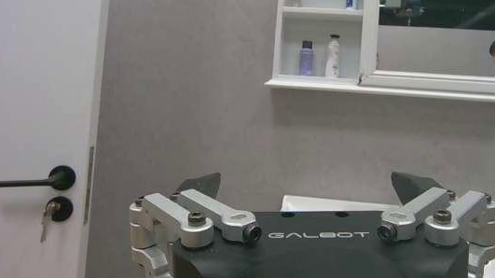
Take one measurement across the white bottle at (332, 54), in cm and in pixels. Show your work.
Actual size ≈ 14.1 cm
Edge pixels: (332, 76), (333, 33)
Size in pixels = sqrt((333 - 332)^2 + (76 - 33)^2) = 43 px
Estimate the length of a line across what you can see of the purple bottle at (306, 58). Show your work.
Actual size ≈ 11.4 cm
Edge pixels: (306, 40), (306, 75)
Size in pixels = 75 - 40 = 35 px
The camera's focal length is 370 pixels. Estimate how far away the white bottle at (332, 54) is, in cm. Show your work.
Distance = focal length * actual size / size in pixels = 370 * 14.1 / 43 = 121.3 cm
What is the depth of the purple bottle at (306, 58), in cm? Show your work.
Distance = focal length * actual size / size in pixels = 370 * 11.4 / 35 = 120.5 cm
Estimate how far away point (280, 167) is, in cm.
126.0
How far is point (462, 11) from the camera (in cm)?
112.1
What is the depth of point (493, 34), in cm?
110.6
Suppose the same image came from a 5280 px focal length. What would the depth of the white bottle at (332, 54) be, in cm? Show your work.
Distance = focal length * actual size / size in pixels = 5280 * 14.1 / 43 = 1731.3 cm
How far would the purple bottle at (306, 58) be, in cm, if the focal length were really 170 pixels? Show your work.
Distance = focal length * actual size / size in pixels = 170 * 11.4 / 35 = 55.4 cm
